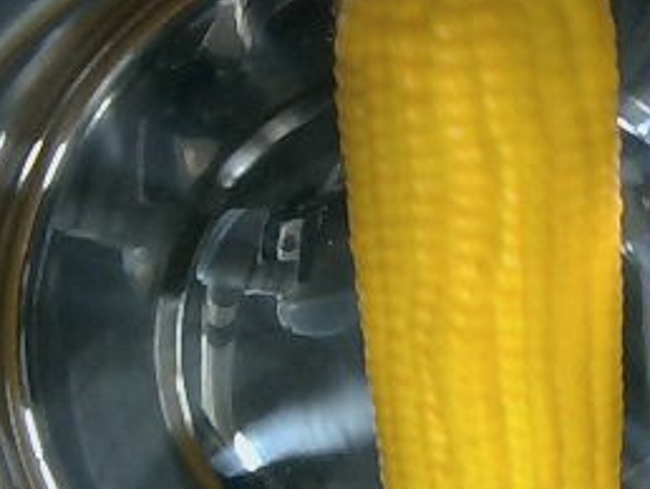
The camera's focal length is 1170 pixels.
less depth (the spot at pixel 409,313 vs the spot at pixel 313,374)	the spot at pixel 409,313
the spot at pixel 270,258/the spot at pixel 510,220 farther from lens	the spot at pixel 270,258
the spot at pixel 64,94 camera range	21 centimetres
